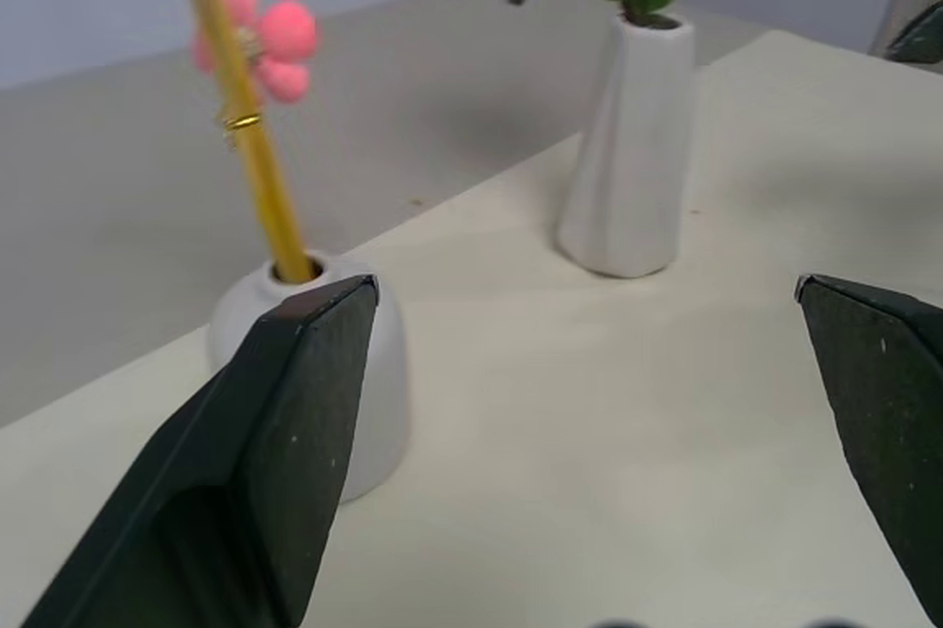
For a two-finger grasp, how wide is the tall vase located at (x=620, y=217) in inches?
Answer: 2
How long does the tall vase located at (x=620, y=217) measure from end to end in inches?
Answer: 5
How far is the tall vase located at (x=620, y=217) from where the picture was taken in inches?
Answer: 14
